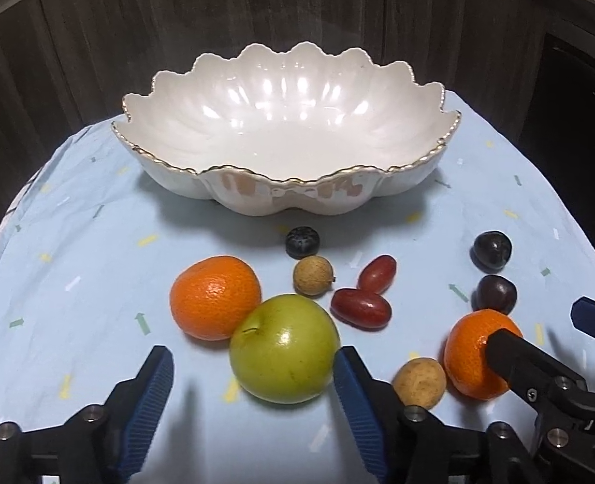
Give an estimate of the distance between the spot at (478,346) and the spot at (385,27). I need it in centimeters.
The distance is about 57.0 centimeters.
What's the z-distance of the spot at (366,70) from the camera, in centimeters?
Around 31.6 centimeters.
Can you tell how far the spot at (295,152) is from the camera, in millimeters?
Roughly 278 millimeters from the viewpoint.
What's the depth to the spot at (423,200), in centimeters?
Approximately 24.0 centimeters.
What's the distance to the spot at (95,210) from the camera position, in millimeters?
227 millimeters from the camera.
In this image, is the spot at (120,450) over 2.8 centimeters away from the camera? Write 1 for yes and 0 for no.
1
